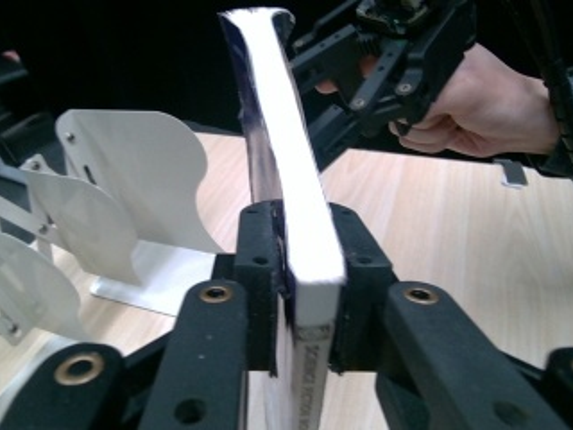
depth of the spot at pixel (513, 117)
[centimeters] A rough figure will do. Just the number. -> 25
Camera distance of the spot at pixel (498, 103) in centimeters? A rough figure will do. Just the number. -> 24
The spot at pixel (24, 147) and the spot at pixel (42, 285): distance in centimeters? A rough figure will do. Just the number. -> 226
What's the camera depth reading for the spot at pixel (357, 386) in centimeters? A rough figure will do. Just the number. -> 31
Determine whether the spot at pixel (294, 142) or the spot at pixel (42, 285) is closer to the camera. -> spot at pixel (294, 142)
